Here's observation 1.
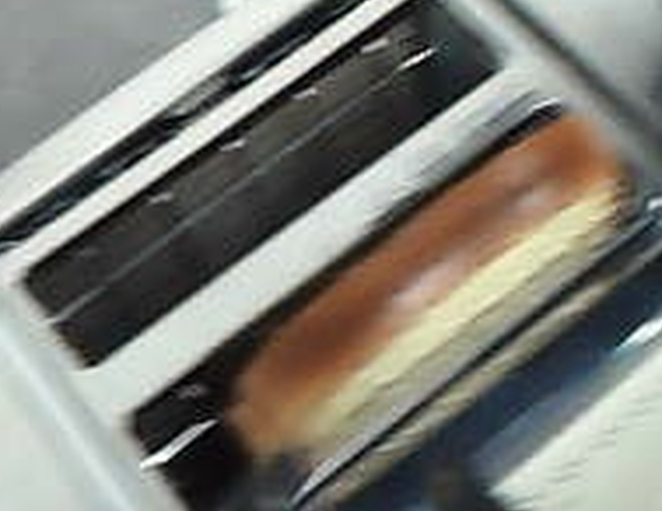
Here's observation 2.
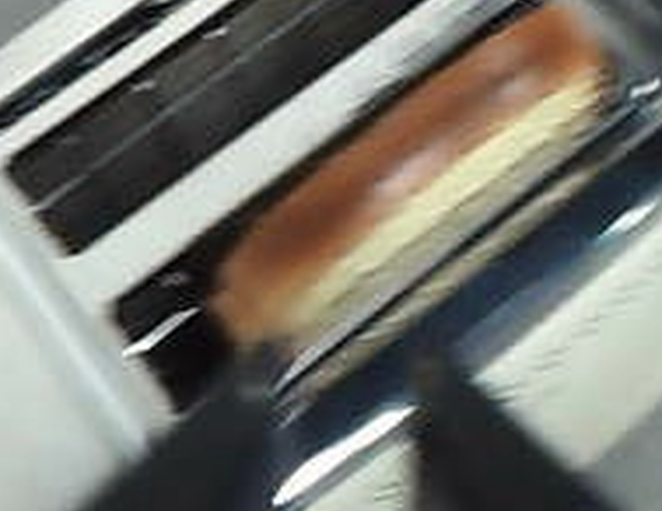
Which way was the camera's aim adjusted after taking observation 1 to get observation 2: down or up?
down

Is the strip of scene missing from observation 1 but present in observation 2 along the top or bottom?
bottom

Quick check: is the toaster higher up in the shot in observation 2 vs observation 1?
yes

